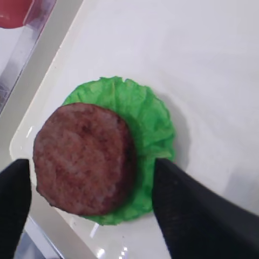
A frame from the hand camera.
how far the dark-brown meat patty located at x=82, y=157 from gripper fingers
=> 6.0 cm.
